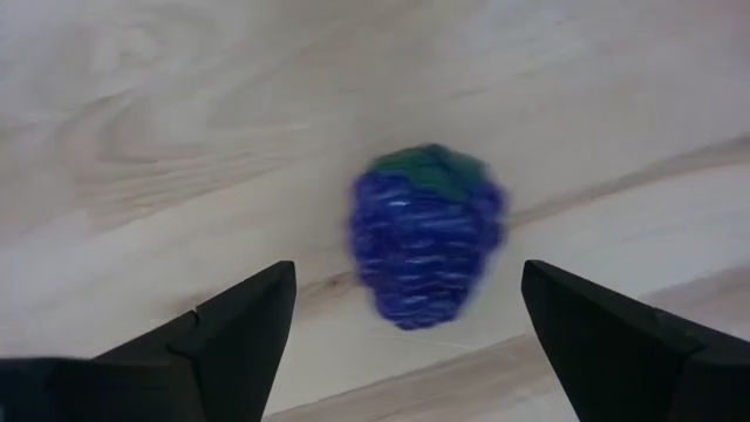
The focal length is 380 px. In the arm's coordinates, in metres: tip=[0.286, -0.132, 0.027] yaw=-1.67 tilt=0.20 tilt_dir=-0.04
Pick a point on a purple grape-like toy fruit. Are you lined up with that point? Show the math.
Purple grape-like toy fruit: at (428, 198)
Spot straight below the gripper: (413, 280)
Offset right in the picture ≈ 0.004 m
Offset up in the picture ≈ 0.024 m
Picture right, in the arm's axes = (cos(yaw), sin(yaw)) = (cos(-1.67), sin(-1.67)) = (-0.099, -0.995)
Picture up, in the arm's axes = (-sin(yaw), cos(yaw)) = (0.995, -0.099)
Move = offset right · picture right + offset up · picture up = 0.004 · (-0.099, -0.995) + 0.024 · (0.995, -0.099) = (0.023, -0.006) m
New position = tip + move = (0.286, -0.132) + (0.023, -0.006) = (0.309, -0.138) m
Distance to move = √(0.023² + (-0.006)²) = 0.024 m
Lined up (within 0.02 m)? 0.024 ≥ 0.02, so no
